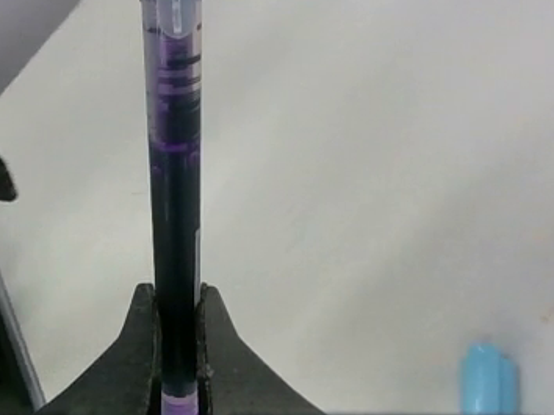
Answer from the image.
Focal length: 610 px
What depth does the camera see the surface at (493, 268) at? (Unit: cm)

Approximately 33.5 centimetres.

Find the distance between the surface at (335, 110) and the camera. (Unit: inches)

Approximately 16.4 inches.

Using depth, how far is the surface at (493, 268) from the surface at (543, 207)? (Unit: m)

Approximately 0.040 metres.

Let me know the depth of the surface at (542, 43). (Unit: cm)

Approximately 36.8 centimetres.

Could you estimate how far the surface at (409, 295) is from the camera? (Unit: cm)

Approximately 35.0 centimetres.

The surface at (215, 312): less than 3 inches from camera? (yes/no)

No.

